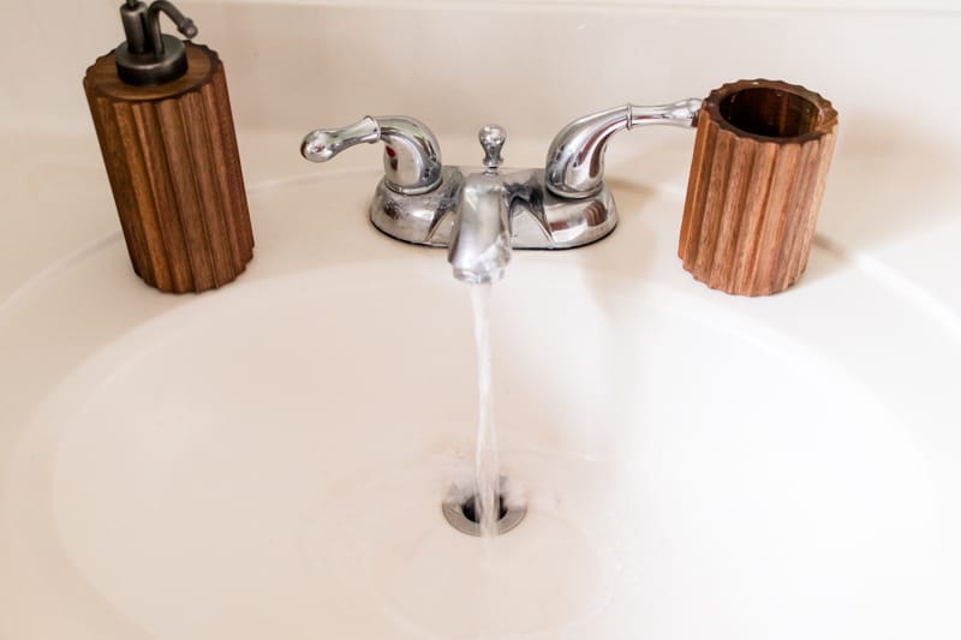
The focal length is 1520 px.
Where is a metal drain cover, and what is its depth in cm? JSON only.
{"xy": [475, 527], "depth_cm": 95.0}
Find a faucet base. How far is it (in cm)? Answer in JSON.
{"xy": [521, 205], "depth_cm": 94.3}
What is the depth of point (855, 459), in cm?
85.4
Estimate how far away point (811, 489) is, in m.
0.876
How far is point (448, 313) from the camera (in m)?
0.953
